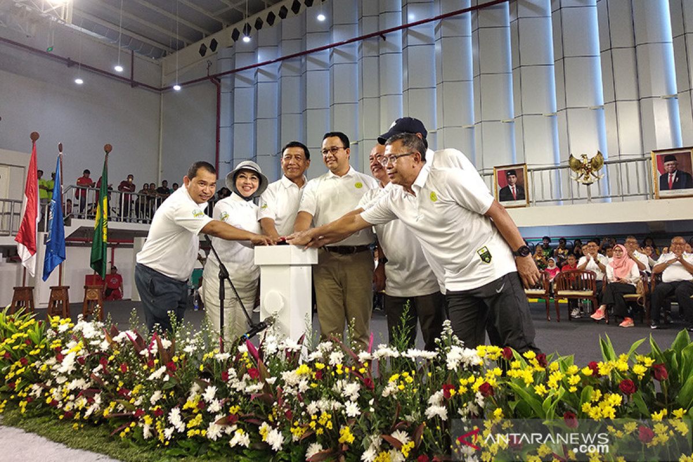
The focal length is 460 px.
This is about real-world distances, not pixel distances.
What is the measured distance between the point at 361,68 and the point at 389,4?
181 centimetres

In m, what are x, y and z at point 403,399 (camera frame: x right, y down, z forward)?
(0.16, 0.49, 1.33)

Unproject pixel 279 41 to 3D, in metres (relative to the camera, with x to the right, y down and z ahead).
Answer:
(-2.03, -5.77, 13.94)

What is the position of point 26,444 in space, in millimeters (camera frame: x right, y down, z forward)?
(-1185, 793, 1694)

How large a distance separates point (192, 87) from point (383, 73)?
6940mm

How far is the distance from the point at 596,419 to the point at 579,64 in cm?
1117

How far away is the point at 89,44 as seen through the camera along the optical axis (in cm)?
1390

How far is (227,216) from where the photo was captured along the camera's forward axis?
271cm

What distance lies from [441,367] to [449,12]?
11845 millimetres

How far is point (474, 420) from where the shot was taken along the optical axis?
1154 mm

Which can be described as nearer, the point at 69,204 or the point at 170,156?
the point at 69,204

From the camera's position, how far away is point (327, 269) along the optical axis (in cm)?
244

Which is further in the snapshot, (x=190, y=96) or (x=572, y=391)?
(x=190, y=96)

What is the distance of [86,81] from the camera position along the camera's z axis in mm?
13734

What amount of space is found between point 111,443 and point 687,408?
5.84 feet

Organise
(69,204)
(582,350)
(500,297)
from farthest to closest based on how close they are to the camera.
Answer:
(69,204) → (582,350) → (500,297)

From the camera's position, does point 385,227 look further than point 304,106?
No

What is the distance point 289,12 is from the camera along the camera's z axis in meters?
14.0

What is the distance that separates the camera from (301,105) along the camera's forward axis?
13.6 m

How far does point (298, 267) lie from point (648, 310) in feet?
19.2

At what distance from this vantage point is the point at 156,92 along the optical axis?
51.1 ft

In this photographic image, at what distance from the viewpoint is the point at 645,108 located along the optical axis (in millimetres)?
9570

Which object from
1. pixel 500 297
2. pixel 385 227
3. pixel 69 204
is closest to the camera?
pixel 500 297
